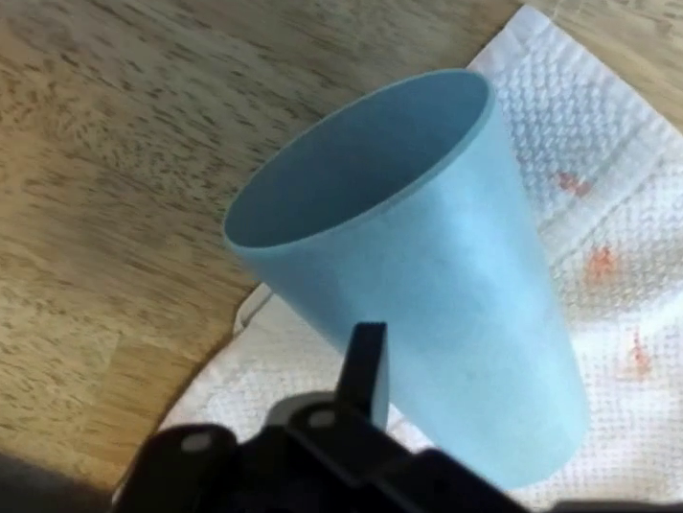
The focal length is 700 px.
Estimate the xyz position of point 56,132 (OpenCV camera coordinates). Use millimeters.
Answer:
(-98, -43, 263)

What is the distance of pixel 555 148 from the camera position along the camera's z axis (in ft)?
0.798

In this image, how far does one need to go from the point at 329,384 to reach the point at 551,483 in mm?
108

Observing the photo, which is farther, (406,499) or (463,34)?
(463,34)

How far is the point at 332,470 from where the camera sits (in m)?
0.104

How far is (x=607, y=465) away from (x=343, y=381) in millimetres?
209

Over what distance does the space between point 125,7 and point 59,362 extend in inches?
5.66

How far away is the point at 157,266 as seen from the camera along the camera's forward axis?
0.280 meters

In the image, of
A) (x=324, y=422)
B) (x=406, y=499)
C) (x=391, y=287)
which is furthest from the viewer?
(x=391, y=287)

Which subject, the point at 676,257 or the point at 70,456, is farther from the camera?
the point at 70,456

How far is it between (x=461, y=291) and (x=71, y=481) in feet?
0.754

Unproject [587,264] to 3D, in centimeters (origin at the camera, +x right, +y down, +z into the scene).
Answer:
(9.4, 0.3, 26.0)

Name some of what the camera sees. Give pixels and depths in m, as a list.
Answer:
- green cup (480,321): 0.179 m

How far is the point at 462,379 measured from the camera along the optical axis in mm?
188

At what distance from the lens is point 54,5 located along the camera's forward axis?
9.65 inches

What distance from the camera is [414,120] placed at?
0.217 meters

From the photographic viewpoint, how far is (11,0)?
0.246 meters

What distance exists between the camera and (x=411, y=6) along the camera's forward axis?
0.762 ft
